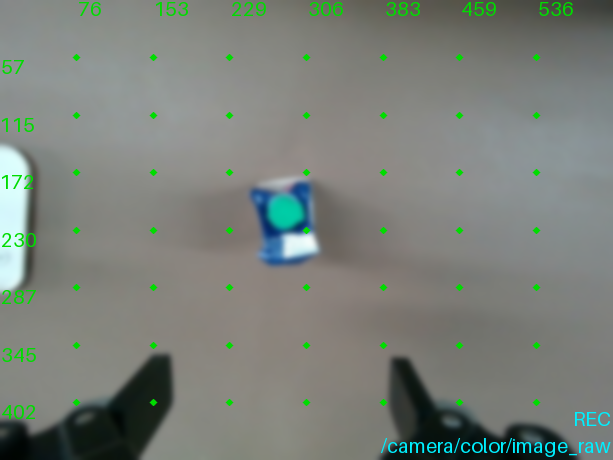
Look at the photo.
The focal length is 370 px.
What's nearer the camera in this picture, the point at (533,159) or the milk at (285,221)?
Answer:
The milk at (285,221)
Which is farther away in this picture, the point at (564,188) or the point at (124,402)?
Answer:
The point at (564,188)
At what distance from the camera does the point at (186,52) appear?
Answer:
20.3 inches
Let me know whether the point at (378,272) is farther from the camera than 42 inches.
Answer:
Nope
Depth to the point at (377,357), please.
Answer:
23.2 inches
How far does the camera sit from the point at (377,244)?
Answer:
22.1 inches
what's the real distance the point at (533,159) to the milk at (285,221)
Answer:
16.1 inches
